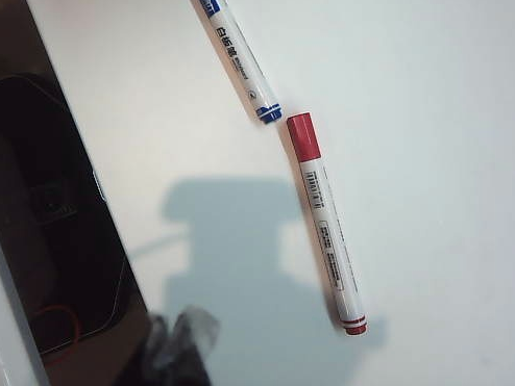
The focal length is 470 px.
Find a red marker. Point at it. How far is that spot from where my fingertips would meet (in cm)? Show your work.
Where the fingertips would meet: at (173, 320), depth ≈ 9.6 cm
Red marker: at (300, 127), depth ≈ 31.1 cm
Forward = object depth - fingertip depth = 31.1 - 9.6 = 21.5 cm
Right of the fingertips ≈ 6.4 cm
Down from the fingertips ≈ -4.3 cm
Total distance = √(forward² + right² + down²) = √(21.5² + 6.4² + (-4.3)²) = 22.8 cm
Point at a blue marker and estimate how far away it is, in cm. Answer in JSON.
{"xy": [259, 93], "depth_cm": 31.1}
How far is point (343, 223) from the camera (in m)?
0.321
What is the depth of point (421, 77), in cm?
33.3
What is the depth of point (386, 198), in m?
0.325
